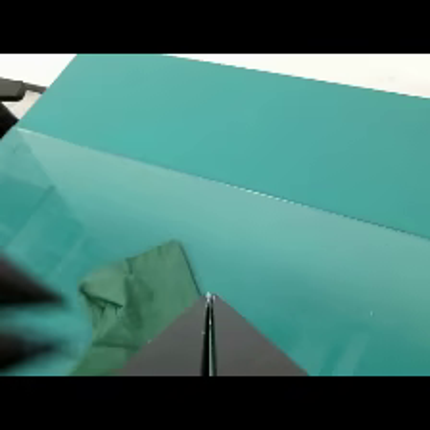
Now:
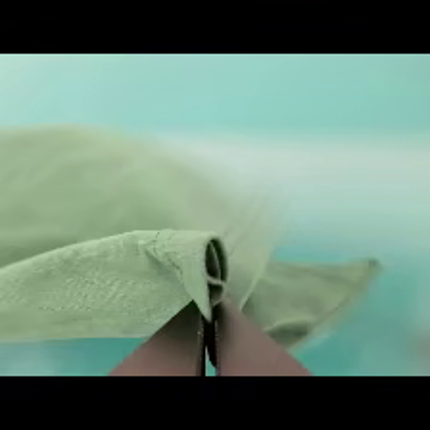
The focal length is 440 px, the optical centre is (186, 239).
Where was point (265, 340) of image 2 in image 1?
on the gripper
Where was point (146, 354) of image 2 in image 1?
on the gripper
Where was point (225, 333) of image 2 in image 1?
on the gripper
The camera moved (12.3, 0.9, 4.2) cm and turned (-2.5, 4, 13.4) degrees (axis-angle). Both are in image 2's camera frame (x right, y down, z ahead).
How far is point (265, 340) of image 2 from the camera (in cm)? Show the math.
Same point in image 1: it moves with the camera, so can't triangulate
Estimated depth ≈ 12.2 cm
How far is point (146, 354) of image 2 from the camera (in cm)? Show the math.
Same point in image 1: it moves with the camera, so can't triangulate
Estimated depth ≈ 11.6 cm
